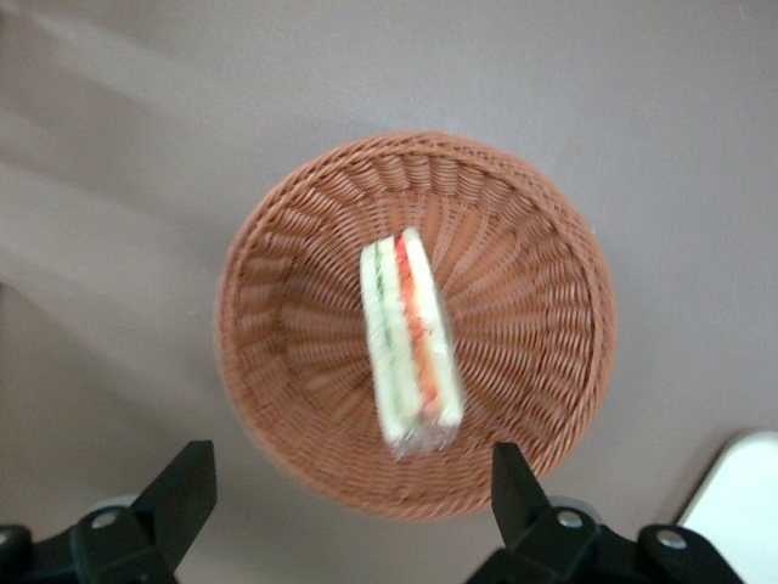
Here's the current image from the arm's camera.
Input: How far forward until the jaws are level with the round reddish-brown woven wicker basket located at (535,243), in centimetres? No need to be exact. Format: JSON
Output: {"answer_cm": 21}
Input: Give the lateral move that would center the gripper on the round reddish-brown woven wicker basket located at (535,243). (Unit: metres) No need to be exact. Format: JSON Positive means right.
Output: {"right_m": 0.12}
